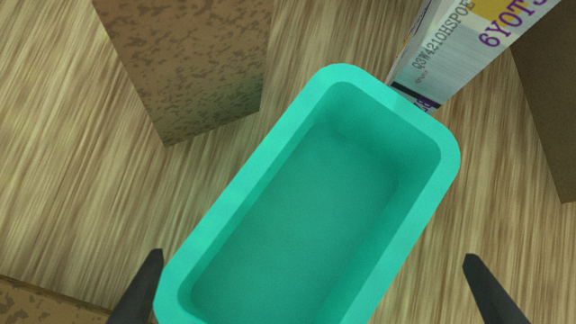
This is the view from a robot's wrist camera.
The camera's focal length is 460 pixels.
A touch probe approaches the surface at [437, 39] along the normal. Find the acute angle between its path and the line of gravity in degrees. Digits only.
90
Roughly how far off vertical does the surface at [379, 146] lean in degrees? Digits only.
0
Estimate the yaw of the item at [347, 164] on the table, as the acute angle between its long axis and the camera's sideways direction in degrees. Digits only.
55
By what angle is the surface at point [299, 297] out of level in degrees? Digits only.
0
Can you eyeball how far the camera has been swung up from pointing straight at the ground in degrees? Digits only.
17
